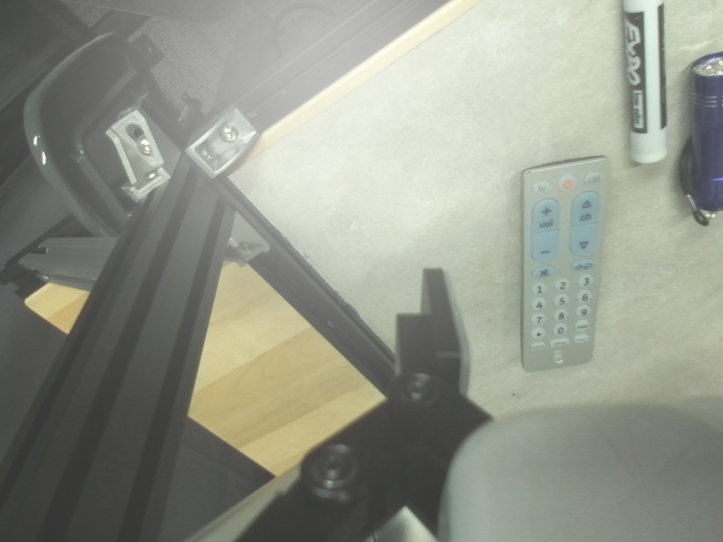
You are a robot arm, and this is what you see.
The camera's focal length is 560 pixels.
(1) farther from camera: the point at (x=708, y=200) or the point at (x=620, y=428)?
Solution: point at (x=708, y=200)
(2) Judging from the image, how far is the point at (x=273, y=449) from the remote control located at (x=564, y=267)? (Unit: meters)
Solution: 0.272
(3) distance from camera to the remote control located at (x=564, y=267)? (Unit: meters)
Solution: 0.334
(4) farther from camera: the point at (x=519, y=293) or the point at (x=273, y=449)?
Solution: point at (x=273, y=449)
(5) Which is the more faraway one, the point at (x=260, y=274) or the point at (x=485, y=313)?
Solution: point at (x=485, y=313)
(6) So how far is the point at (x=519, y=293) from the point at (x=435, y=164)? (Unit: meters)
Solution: 0.111
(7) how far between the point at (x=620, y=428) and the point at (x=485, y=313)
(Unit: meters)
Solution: 0.311
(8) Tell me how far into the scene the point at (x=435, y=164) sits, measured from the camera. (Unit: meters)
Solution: 0.312
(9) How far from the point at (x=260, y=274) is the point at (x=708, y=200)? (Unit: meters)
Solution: 0.261
